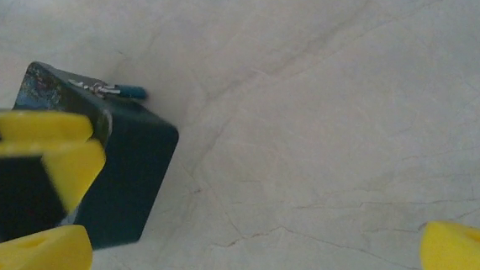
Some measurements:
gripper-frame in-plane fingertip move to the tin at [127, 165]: 4in to the left, 3in down.
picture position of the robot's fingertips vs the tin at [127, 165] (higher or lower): Lower.
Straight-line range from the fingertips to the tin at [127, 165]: 8in.
